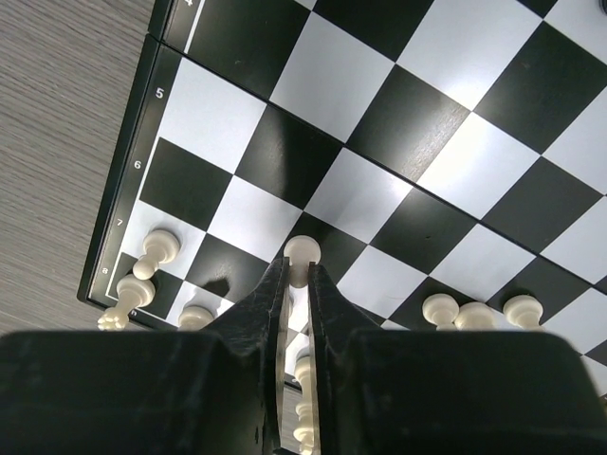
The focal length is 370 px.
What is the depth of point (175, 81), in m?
0.13
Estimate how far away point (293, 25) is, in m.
0.12
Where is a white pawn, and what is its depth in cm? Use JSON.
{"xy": [161, 245], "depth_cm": 16.1}
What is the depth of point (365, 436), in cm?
4.1
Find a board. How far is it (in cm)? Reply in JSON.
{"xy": [429, 142], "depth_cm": 13.3}
